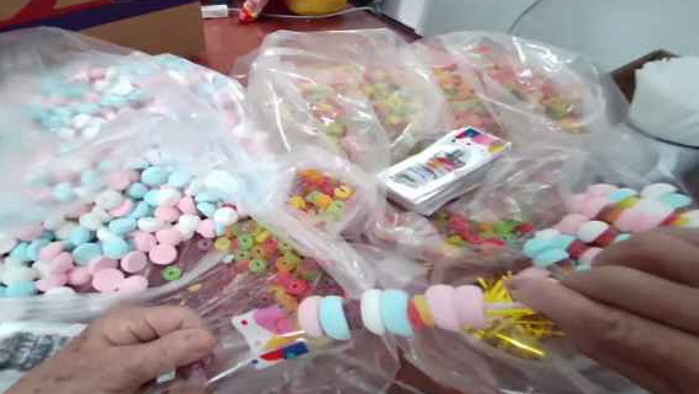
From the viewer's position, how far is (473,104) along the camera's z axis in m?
0.556

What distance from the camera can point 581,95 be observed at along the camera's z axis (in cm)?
53.5

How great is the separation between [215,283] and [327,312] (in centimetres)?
17.3

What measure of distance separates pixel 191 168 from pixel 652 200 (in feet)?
1.428

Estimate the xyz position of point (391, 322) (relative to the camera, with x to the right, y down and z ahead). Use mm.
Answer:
(18, 83, 222)

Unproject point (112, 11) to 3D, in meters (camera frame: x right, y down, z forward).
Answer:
(-0.385, -0.403, 0.515)

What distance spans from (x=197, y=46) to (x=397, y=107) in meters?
0.514

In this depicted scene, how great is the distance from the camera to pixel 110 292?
32.1cm

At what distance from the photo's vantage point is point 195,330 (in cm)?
23.2

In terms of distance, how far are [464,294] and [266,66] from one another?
1.230 ft

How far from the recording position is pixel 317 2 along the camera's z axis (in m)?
0.956

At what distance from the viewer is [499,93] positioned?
519 millimetres

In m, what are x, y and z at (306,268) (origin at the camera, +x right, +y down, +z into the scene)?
(-0.043, 0.086, 0.376)

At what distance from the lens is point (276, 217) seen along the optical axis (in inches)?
14.37

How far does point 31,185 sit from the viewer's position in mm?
321

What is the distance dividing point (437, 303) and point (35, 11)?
647 mm

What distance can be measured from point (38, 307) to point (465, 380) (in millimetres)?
338

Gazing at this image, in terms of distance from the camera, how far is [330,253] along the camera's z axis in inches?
13.87
